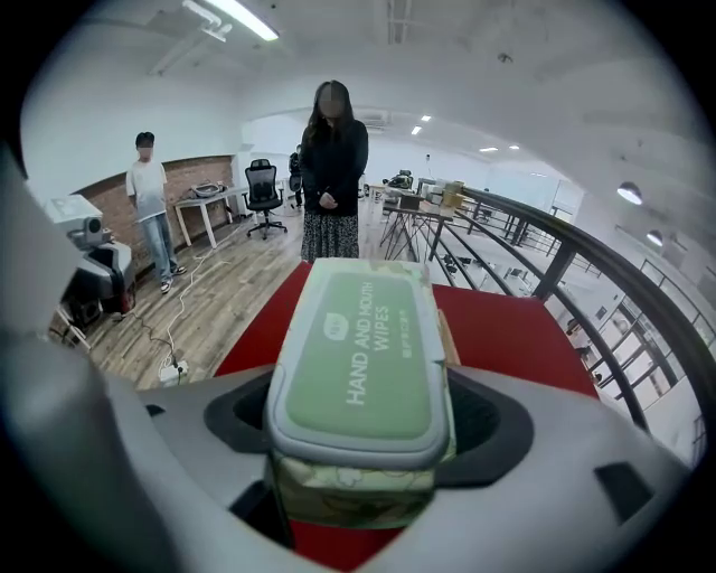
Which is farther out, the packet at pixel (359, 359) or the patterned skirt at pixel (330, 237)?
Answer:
the patterned skirt
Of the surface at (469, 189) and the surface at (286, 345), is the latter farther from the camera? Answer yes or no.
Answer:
no
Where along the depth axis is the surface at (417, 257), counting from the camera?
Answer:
208.1 centimetres
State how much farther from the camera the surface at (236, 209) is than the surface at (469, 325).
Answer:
282.1 centimetres
